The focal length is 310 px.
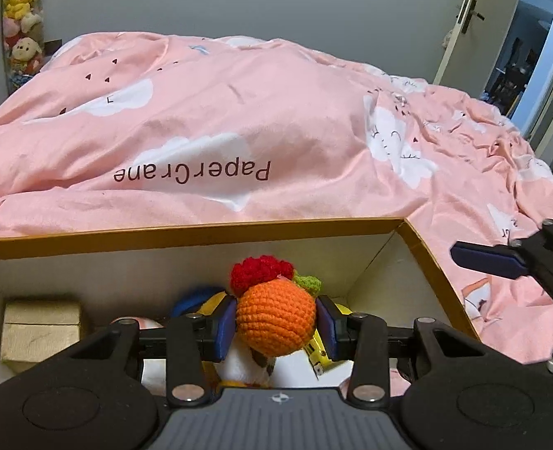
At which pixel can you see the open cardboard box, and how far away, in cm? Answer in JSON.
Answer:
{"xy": [196, 231], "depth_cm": 16.2}

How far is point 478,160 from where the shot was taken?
0.57 m

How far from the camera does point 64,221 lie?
22.5cm

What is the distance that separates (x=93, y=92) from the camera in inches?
16.37

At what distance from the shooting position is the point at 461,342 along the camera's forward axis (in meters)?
0.07

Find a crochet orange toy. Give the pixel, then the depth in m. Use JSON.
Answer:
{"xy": [274, 319], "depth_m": 0.129}

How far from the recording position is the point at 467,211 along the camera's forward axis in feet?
1.26

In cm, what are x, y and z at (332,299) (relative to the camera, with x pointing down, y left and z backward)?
(7.1, -5.4, -28.5)

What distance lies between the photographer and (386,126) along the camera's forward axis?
19.27 inches

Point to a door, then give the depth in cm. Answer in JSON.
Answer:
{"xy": [481, 16], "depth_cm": 124.0}

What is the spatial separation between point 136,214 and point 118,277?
0.364 ft

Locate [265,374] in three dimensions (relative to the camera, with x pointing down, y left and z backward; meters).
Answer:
(0.092, 0.007, -0.175)

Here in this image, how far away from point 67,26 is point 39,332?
193.0cm

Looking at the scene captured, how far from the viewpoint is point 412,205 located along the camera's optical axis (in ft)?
1.11

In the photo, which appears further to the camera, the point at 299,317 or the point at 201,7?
the point at 201,7

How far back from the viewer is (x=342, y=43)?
1.60 metres

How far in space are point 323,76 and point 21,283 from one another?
44.2cm

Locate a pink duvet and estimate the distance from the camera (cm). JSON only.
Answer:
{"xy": [237, 127], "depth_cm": 32.8}

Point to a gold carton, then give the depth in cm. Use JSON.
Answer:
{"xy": [41, 332], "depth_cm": 13.7}

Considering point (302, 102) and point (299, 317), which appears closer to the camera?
point (299, 317)

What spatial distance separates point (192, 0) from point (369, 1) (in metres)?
1.01

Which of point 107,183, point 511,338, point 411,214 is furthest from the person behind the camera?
point 411,214
